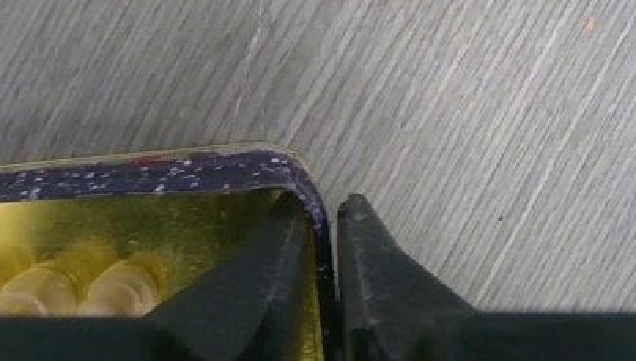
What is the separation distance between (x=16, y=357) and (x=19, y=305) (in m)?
0.152

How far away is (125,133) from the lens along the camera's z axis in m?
0.174

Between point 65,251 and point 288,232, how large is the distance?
9.1 centimetres

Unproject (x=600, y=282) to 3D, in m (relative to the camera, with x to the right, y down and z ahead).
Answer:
(0.076, 0.027, 0.183)

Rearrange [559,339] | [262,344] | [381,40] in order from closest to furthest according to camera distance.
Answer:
1. [559,339]
2. [262,344]
3. [381,40]

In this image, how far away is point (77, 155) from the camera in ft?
0.572

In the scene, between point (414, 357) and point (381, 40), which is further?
point (381, 40)

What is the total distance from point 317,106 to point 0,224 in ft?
0.285

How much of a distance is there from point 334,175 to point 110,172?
2.21 inches

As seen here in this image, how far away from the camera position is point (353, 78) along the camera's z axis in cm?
17.4

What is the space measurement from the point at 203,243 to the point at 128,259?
0.068ft

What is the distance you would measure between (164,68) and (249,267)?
88mm

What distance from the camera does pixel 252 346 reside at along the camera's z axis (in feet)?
0.232

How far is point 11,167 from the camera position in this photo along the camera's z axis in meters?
0.174

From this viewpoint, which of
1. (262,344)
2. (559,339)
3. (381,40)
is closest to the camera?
(559,339)

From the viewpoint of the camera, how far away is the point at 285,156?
172 mm

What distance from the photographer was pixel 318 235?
13.7 centimetres

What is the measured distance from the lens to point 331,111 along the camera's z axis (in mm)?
175

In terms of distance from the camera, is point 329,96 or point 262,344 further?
point 329,96

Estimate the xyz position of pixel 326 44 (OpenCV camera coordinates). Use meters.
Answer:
(0.002, -0.035, 0.172)

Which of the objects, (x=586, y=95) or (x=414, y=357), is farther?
(x=586, y=95)

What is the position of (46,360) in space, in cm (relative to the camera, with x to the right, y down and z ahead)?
(-1.3, 0.9, 3.4)

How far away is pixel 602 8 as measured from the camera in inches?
6.81
